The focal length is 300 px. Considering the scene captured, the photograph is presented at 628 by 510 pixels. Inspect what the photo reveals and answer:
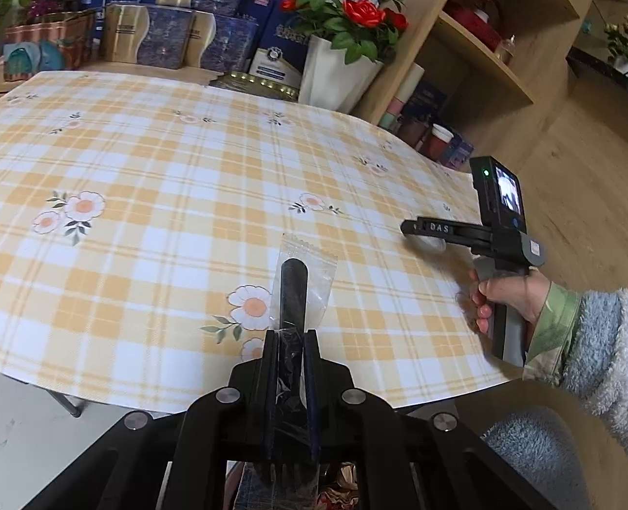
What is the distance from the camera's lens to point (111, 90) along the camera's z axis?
34.8 centimetres

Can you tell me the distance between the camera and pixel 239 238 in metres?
0.252

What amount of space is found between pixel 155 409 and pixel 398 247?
0.305 metres

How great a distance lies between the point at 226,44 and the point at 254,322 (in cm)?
73.3

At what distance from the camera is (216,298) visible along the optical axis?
20.3cm

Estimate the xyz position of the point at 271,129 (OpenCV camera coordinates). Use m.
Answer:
(-0.063, -0.196, 0.436)

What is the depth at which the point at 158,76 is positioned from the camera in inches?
20.63

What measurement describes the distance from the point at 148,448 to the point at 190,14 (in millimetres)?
800

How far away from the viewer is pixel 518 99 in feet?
2.126

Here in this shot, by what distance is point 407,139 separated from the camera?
2.472ft

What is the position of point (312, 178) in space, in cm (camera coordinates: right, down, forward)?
(-0.1, -9.8, 37.6)

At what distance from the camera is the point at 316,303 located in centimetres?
13.6

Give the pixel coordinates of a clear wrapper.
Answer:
[306,273]

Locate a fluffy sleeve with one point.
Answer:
(622, 351)

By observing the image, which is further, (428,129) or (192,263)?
(428,129)

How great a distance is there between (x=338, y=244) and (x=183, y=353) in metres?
0.188

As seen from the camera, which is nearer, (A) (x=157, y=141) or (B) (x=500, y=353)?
(B) (x=500, y=353)

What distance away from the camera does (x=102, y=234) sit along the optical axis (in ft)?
0.625

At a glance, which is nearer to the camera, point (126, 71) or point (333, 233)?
point (333, 233)

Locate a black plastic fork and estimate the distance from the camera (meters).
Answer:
(292, 322), 0.127 meters
